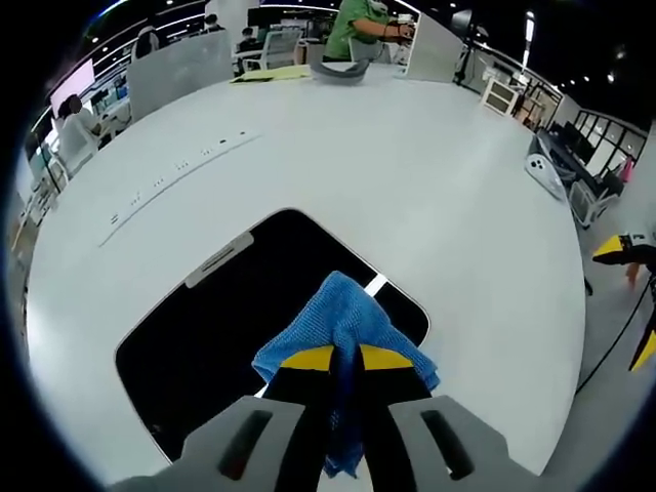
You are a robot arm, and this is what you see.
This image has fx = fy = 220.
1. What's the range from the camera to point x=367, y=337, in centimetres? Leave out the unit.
11.3
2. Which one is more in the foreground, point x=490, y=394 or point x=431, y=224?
point x=490, y=394
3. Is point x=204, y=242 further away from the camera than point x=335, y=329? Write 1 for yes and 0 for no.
1
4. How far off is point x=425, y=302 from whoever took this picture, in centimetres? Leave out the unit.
16.0
